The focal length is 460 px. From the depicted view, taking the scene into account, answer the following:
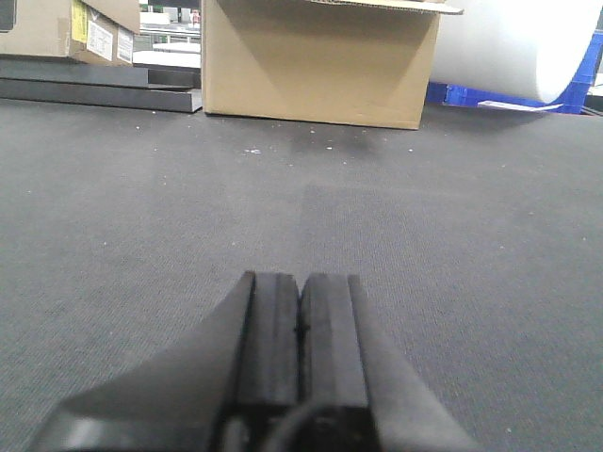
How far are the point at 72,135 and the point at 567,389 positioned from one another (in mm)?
718

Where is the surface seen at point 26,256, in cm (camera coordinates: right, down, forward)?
(-21.9, 4.3, 39.0)

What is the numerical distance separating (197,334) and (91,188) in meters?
0.501

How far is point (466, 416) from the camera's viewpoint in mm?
261

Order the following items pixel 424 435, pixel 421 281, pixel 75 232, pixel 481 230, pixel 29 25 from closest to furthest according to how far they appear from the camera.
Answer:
pixel 424 435 → pixel 421 281 → pixel 75 232 → pixel 481 230 → pixel 29 25

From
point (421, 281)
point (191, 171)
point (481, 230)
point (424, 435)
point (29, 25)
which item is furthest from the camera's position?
point (29, 25)

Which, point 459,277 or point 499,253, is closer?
point 459,277

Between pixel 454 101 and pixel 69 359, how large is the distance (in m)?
1.260

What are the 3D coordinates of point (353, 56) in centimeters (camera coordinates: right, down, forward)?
(12.0, -28.5, 88.9)

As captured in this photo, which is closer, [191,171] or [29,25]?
[191,171]

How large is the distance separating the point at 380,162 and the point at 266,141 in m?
0.192

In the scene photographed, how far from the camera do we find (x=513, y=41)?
97.6cm

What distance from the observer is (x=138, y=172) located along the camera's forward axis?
23.56 inches

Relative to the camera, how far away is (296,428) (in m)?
0.068

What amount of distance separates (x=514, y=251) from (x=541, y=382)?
7.67 inches

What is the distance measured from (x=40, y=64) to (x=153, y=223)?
2.064 feet

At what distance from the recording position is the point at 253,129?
0.843m

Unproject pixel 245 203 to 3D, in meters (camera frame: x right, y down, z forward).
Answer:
(-0.052, -0.002, 0.528)

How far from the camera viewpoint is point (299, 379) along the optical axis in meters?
0.081

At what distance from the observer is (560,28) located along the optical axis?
0.979 metres

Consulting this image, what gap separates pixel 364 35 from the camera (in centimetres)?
87.6

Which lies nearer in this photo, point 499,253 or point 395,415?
point 395,415

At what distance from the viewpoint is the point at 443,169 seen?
0.707 metres
